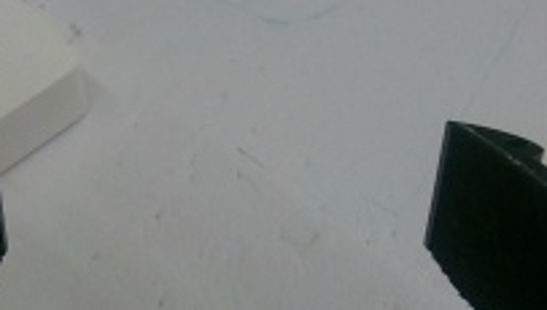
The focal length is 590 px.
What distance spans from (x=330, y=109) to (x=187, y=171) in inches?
2.61

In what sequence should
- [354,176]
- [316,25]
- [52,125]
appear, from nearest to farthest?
[52,125] → [354,176] → [316,25]

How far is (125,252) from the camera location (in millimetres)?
203

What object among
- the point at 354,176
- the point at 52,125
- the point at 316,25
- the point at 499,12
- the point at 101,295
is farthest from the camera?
the point at 499,12

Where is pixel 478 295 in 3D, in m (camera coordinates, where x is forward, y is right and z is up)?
(0.103, 0.033, -0.023)

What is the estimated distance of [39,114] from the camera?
0.668ft

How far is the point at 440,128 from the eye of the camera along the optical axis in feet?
0.835

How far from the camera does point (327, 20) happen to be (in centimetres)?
27.8

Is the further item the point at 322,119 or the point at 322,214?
the point at 322,119

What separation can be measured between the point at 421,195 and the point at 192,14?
0.126 m

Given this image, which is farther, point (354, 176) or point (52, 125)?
point (354, 176)

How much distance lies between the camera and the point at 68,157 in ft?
0.717

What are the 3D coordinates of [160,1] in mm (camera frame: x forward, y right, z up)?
(269, -53, 71)

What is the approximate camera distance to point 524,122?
0.862 ft

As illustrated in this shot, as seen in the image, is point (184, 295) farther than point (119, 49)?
No

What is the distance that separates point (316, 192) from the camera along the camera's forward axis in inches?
9.00

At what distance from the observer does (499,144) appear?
0.332 feet

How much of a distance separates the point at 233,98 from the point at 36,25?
0.083m

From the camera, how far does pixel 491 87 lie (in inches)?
10.65

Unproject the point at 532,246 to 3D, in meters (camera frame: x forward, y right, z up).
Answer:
(0.091, 0.037, -0.013)

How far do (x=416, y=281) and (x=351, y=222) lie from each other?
3.0 centimetres

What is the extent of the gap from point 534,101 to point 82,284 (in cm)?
20.1

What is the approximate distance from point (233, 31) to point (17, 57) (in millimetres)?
99
